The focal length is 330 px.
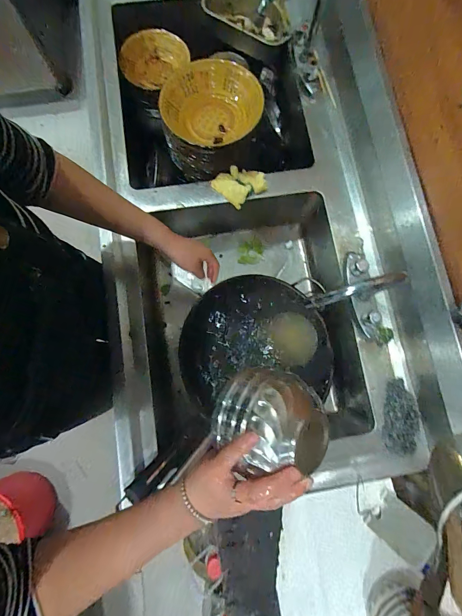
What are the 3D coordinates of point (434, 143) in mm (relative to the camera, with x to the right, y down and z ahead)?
(332, -271, 523)

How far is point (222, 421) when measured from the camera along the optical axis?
38.2 centimetres

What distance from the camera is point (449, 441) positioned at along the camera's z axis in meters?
0.46

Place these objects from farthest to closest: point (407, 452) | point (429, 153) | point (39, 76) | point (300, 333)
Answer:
point (39, 76)
point (300, 333)
point (407, 452)
point (429, 153)

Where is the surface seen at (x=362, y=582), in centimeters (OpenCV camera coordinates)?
(21.5, 44.7, 56.6)

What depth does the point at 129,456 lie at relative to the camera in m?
0.59

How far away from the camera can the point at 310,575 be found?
0.57 m

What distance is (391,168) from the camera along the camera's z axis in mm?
650

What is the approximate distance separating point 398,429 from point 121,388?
19.68 inches

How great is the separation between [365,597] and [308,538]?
118 mm

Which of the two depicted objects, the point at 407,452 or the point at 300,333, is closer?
the point at 407,452

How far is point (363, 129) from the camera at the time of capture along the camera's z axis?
0.66 meters

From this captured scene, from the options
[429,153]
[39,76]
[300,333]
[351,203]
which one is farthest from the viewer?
[39,76]

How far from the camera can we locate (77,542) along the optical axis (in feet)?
1.17

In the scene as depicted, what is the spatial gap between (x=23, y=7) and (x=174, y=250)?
1.20 meters

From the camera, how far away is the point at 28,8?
3.402 feet

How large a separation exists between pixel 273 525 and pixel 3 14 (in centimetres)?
167.5

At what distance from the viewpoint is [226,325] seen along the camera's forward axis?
2.442ft

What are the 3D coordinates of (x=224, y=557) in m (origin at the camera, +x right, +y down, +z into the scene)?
(-0.012, 0.410, 0.566)

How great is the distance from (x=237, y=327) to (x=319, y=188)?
13.66 inches

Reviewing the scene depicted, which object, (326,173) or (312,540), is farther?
(326,173)

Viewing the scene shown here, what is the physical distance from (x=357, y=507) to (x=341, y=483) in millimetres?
45
